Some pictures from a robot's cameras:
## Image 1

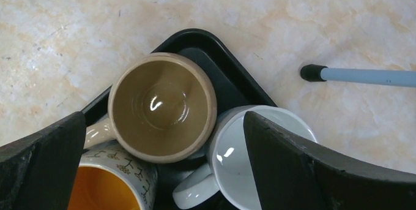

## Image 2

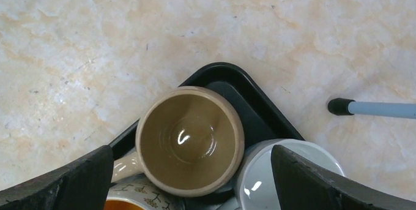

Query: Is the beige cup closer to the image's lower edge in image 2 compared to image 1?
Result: Yes.
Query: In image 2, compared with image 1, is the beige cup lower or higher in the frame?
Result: Lower.
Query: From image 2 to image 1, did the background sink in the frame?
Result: No.
